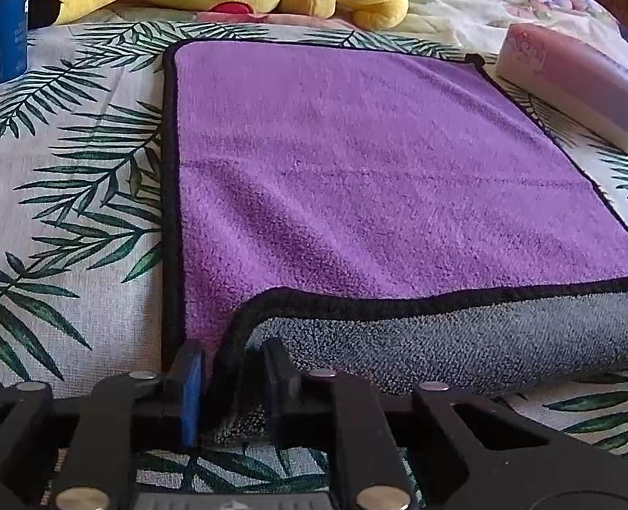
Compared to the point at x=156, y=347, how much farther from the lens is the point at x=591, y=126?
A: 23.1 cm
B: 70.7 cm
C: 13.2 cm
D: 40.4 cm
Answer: A
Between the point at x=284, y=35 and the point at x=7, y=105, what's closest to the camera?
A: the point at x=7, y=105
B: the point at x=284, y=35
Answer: A
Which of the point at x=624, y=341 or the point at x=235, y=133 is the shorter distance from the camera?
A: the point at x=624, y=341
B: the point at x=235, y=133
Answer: A
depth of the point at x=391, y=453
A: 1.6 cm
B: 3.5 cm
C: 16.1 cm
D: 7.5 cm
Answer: D
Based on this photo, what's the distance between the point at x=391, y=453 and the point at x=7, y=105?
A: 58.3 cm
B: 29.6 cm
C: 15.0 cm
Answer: B
